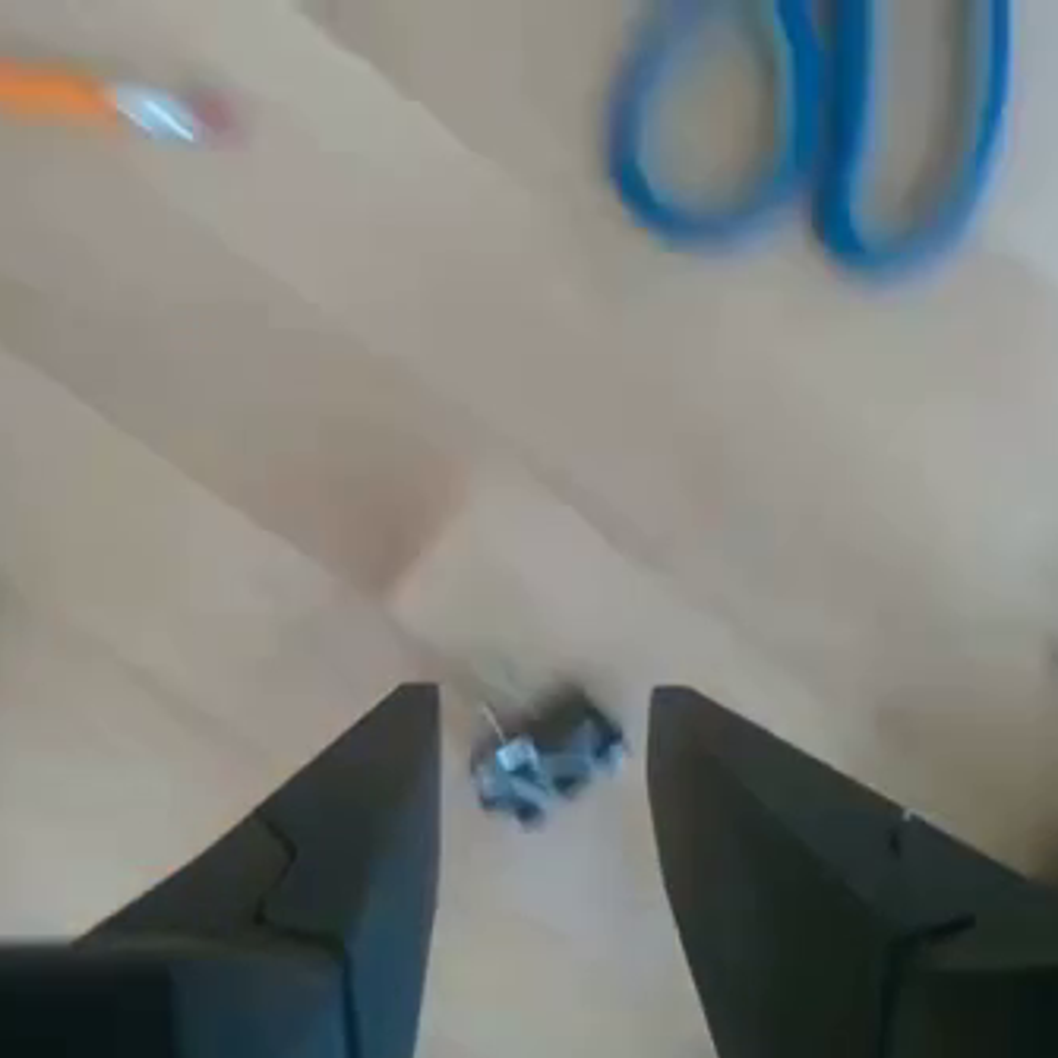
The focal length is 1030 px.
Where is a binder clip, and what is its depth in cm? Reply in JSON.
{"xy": [544, 759], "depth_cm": 24.2}
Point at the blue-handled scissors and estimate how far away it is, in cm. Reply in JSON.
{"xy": [819, 127], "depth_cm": 20.4}
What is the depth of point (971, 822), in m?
0.245
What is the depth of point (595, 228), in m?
0.214
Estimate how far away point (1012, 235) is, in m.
0.209
